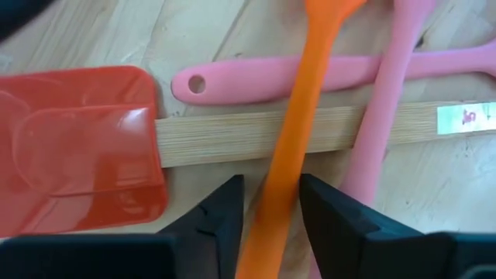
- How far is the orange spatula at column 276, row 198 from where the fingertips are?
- Approximately 1.3 cm.
